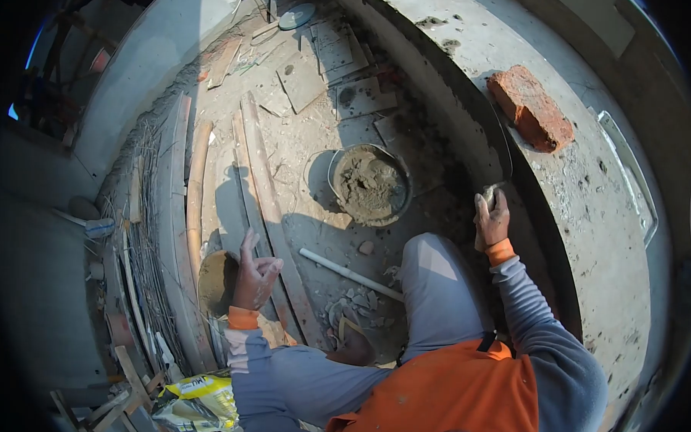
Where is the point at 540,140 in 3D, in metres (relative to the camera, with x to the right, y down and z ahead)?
(0.348, -0.136, 0.295)

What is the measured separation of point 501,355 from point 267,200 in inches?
36.38

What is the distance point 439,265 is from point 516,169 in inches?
10.76

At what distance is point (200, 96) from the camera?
147.2 cm

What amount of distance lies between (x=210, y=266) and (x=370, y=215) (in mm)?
605

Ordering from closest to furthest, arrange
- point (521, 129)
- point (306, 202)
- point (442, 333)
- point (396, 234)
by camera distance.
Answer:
point (521, 129)
point (442, 333)
point (396, 234)
point (306, 202)

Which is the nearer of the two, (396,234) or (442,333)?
(442,333)

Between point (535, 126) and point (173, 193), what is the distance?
141.0 cm

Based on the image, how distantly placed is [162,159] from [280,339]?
128.1cm

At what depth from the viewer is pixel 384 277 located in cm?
76.8

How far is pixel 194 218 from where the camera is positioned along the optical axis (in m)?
1.036

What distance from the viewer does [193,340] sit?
0.804 m

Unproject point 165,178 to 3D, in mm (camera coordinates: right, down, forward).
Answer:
(-1050, -212, 1054)

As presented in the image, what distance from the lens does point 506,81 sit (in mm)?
312

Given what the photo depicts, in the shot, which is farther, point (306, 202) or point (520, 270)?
point (306, 202)

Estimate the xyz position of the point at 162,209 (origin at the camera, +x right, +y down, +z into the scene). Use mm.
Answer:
(-1047, -36, 1044)

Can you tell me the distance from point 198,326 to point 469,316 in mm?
1097

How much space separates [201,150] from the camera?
113.4 centimetres

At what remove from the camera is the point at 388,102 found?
0.853 m

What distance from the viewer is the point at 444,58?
43.6cm

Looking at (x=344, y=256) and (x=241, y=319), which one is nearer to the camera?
(x=241, y=319)

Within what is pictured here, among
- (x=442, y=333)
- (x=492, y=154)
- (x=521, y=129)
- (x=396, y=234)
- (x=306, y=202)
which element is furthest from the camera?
(x=306, y=202)

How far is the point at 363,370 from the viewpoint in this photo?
17.37 inches
